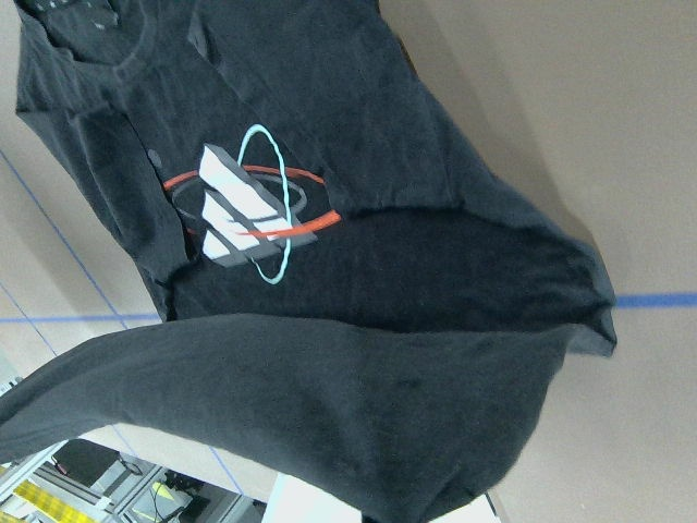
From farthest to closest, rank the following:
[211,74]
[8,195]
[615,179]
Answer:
[8,195] → [211,74] → [615,179]

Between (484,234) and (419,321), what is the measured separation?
105mm

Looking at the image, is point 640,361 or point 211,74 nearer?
point 640,361

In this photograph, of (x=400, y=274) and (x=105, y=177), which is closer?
(x=400, y=274)

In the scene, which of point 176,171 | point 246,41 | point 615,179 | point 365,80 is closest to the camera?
point 615,179

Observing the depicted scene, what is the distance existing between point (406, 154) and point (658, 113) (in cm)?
14.4

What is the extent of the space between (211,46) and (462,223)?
0.222 metres

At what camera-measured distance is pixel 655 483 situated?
38.4cm

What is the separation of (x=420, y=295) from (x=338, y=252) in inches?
3.06

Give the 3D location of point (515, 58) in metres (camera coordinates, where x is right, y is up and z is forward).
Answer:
(0.089, 0.109, 0.272)

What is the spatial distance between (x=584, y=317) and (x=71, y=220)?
612mm

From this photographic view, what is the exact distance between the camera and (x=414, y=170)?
1.112ft

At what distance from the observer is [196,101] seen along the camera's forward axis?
1.341ft

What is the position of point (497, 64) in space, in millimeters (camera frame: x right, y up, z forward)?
(81, 108, 279)

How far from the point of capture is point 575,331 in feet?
1.076

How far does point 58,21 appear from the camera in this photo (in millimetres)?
443

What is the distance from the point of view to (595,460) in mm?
404

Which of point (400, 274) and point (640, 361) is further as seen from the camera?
point (400, 274)

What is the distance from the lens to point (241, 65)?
365 millimetres

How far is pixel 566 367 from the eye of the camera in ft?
1.210

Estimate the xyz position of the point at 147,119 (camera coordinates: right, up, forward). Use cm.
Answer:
(-18.2, 12.6, 45.2)

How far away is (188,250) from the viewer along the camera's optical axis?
539 mm

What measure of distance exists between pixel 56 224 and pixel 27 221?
7.8 cm
